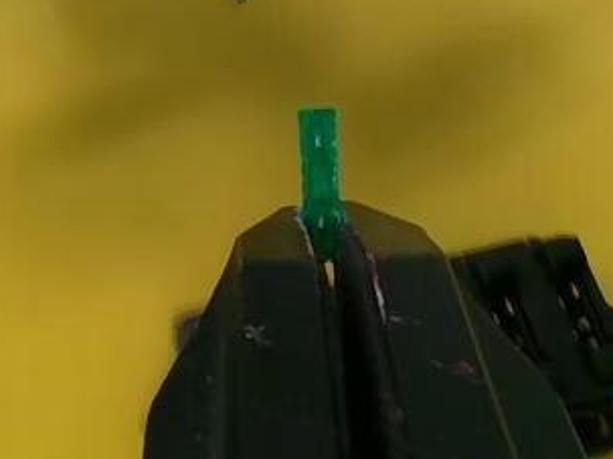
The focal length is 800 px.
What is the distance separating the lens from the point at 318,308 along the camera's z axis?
0.237ft

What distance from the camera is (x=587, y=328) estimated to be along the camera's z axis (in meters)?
0.179

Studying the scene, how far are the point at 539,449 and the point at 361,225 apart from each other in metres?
0.031

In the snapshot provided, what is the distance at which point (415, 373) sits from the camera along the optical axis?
66mm

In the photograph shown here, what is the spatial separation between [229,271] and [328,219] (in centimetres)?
1.6

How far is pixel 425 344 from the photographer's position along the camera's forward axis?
6.8 cm

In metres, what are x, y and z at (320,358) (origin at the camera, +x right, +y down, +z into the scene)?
(0.001, 0.011, 0.067)

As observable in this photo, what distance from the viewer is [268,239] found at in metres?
0.083

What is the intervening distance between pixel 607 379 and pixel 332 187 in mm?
108

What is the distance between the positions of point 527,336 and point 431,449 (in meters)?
0.120

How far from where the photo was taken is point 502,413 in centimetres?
6.5

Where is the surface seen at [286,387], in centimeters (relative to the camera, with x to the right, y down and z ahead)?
(-0.2, 1.2, 6.4)

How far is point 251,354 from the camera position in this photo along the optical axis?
0.218 ft

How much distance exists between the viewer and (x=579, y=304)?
0.182 metres

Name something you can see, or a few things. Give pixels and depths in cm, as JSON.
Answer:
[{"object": "green fuse", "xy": [316, 158], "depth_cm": 9.2}]
